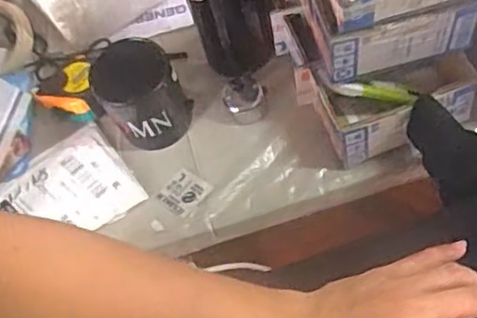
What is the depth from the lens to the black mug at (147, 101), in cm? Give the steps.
Edges: (113, 41), (166, 148)
True span across the view ≈ 13.1 cm
Apparent span = √((166 − 113)² + (148 − 41)²) = 119 px
Focal length ≈ 620 px
Depth = focal length × true span / apparent span = 620 × 13.1 / 119 = 68.3 cm
